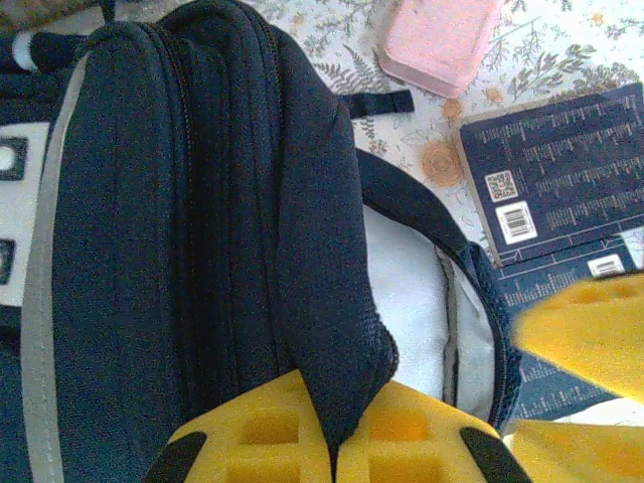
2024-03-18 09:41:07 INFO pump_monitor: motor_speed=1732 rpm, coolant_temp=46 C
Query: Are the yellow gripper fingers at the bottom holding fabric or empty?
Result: They are holding a piece of dark fabric.
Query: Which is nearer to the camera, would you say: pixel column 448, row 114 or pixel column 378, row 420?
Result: pixel column 378, row 420
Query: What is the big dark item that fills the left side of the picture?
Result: A dark blue bag
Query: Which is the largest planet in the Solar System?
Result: Jupiter
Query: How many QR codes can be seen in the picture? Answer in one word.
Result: One
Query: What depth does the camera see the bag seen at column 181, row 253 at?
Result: ~4.5 inches
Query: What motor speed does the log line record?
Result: 1732 rpm
